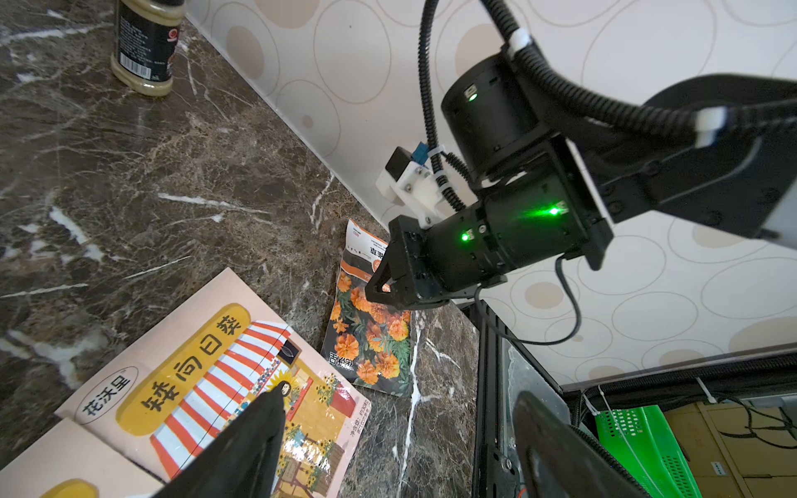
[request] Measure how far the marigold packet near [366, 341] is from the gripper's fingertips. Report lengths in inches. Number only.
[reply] 8.0
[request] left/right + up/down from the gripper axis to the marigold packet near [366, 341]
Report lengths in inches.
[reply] left: 1.1; down: 4.9
